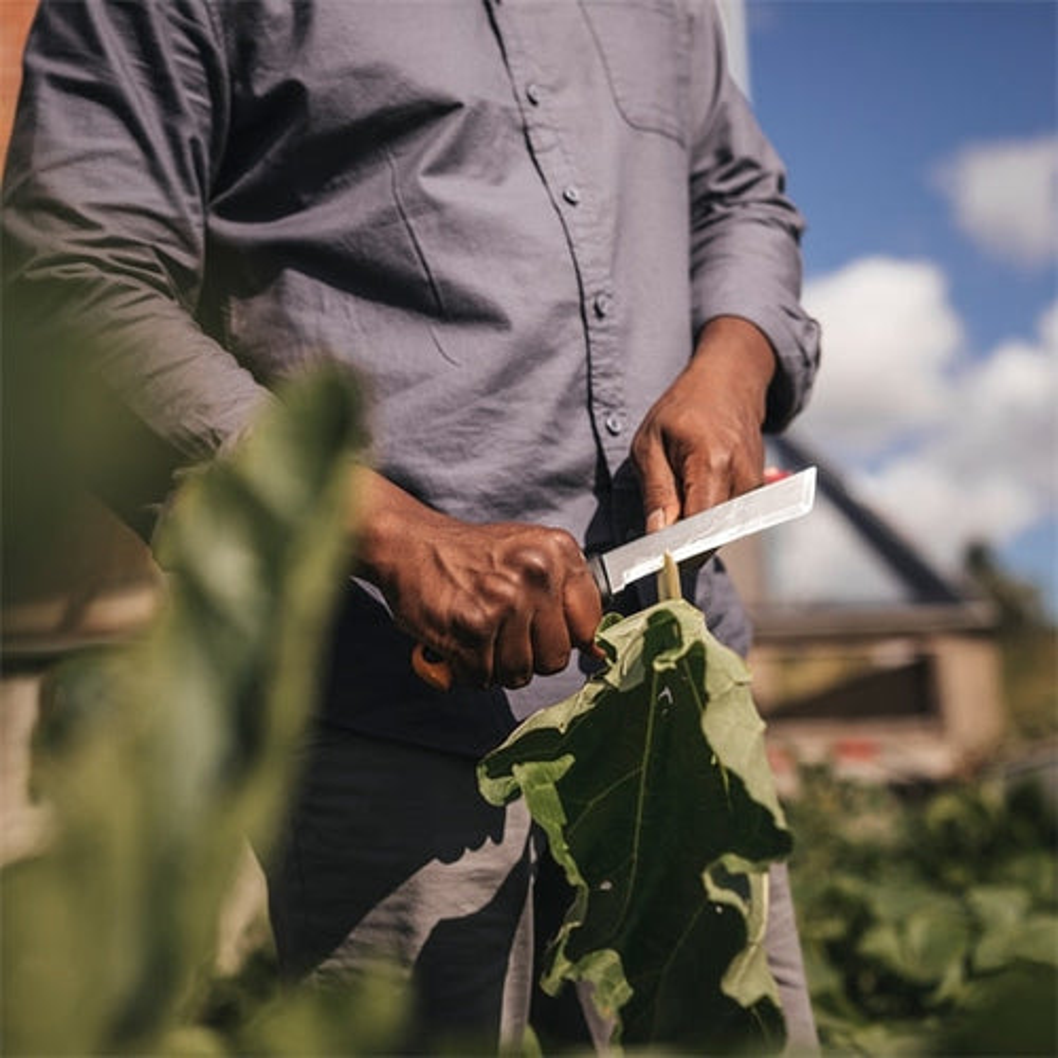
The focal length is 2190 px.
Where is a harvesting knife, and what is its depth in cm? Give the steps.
Location: (671, 544)
Endpoints: (413, 667), (811, 481)
Size in pixels = √((811 - 413)² + (667 - 481)²) = 439 px
Physical size ≈ 26.0 cm
Distance from the camera = focal length · physical size / size in pixels = 2190 · 26.0 / 439 = 129.7 cm
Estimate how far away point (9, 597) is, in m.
0.639
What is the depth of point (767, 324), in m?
1.611
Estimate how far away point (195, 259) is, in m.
1.477
